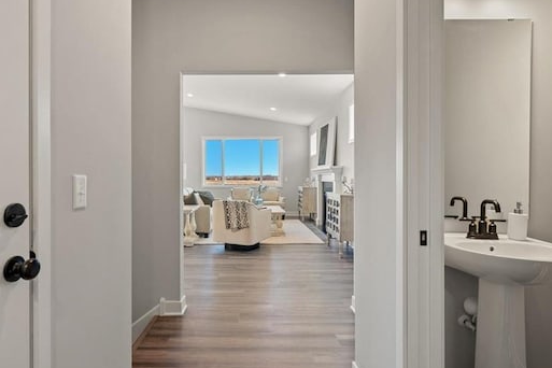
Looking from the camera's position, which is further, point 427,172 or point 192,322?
point 192,322

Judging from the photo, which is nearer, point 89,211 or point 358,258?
point 89,211

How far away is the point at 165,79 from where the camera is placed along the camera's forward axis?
284 centimetres

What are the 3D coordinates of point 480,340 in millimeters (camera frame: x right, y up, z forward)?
(969, -745, 1689)

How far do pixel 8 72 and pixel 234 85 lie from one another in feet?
20.6

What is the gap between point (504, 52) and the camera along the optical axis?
193 cm

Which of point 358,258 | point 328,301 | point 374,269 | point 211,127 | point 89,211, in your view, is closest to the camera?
point 89,211

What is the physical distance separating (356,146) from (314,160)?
7641 millimetres

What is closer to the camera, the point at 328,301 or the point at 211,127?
the point at 328,301

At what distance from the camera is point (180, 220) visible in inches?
114

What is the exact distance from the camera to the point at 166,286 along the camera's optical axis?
2.85m

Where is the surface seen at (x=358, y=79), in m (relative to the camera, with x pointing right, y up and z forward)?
(0.46, 0.59, 1.94)

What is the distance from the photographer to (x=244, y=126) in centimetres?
1061

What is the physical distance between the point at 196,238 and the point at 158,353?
4288 millimetres

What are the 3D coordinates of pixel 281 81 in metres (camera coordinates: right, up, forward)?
(0.09, 1.87, 6.21)

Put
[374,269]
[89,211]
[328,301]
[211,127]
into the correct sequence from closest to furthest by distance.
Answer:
[89,211]
[374,269]
[328,301]
[211,127]

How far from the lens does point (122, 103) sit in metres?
1.56

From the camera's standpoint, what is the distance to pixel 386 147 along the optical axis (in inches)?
60.4

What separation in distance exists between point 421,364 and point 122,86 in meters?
1.72

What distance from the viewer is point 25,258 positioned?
0.92 metres

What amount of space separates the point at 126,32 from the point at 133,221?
1.63 metres

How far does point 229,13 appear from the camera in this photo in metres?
2.86

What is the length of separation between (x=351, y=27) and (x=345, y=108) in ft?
12.5
